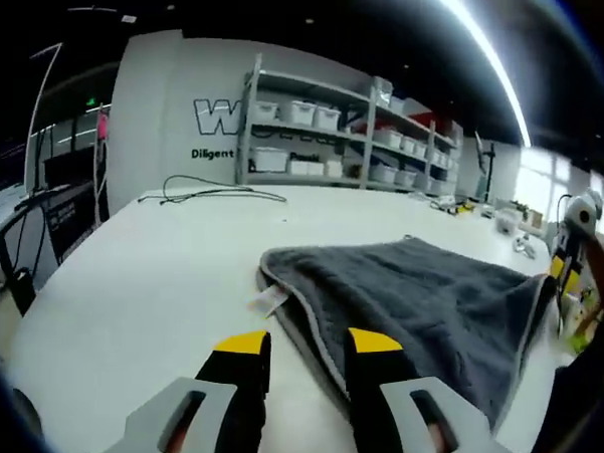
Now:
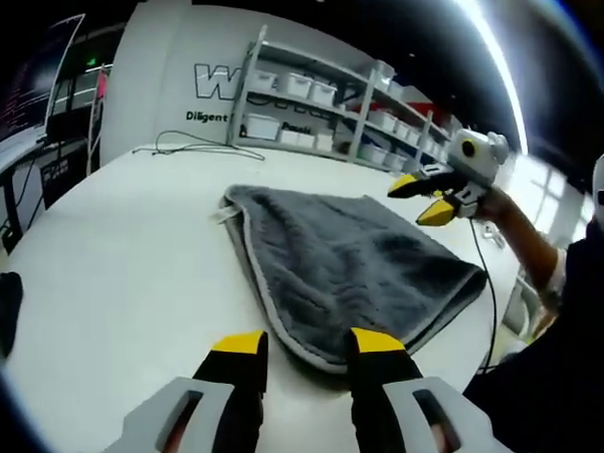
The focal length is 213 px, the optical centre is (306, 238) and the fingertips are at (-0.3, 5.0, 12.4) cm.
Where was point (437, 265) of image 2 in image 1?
[511, 305]
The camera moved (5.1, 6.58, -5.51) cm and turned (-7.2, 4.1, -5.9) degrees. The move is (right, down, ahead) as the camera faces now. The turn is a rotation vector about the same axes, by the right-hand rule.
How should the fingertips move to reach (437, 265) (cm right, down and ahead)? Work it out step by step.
In image 1: (511, 305)
Lens distortion: too large to triangulate
Depth ≈ 26.5 cm
Right of the camera ≈ 18.9 cm
Down from the camera ≈ 3.9 cm
From the fingertips = (right, down, depth) - fingertips = (18.9, 3.9, 26.5) - (-0.3, 5.0, 12.4) = (19.2, -1.1, 14.1) cm
Between the fingers? no
